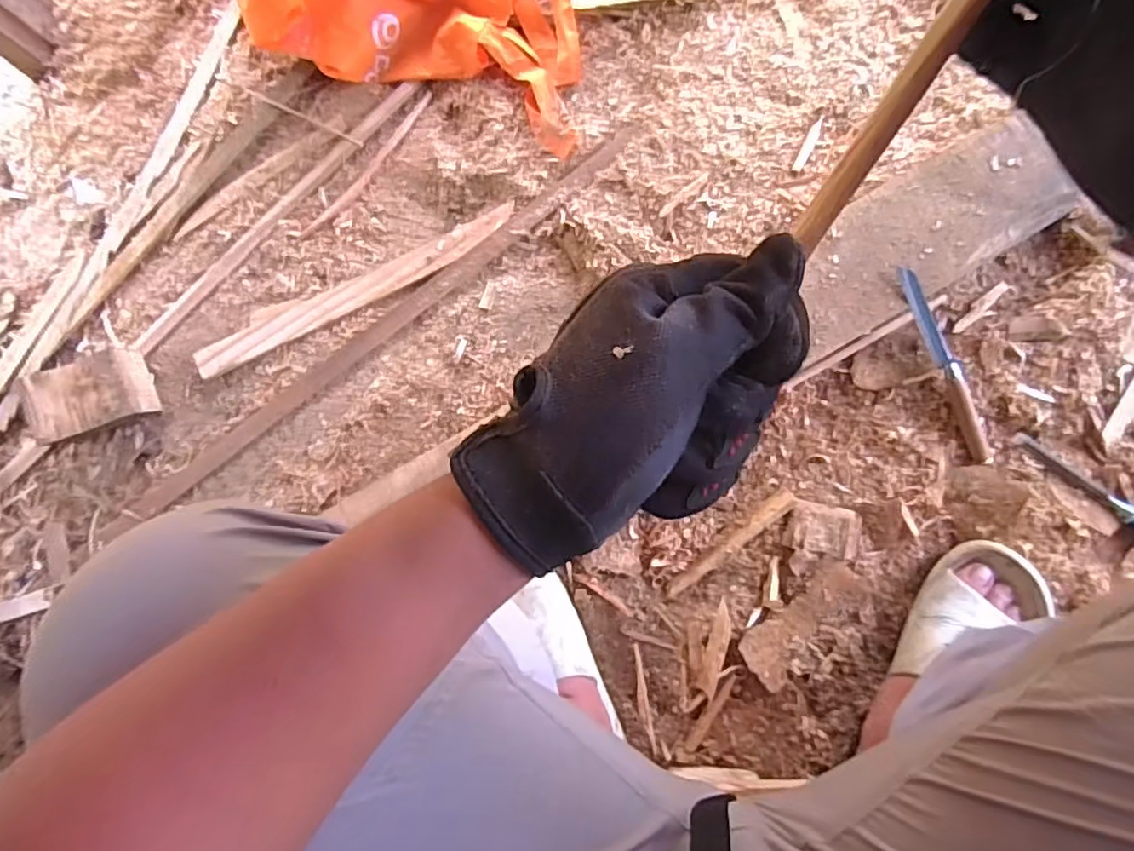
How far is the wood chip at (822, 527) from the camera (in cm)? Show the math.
Edges: (786, 525), (860, 539)
Real size ≈ 7.7 cm
Apparent size = √((860 - 786)² + (539 - 525)²) = 75 px
Focal length ≈ 630 px
Depth = focal length × real size / apparent size = 630 × 7.7 / 75 = 64.7 cm
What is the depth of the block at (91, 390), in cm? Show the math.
Edges: (22, 414), (153, 375)
Real size ≈ 15.9 cm
Apparent size = √((153 - 22)² + (414 - 375)²) = 137 px
Depth = focal length × real size / apparent size = 630 × 15.9 / 137 = 73.1 cm
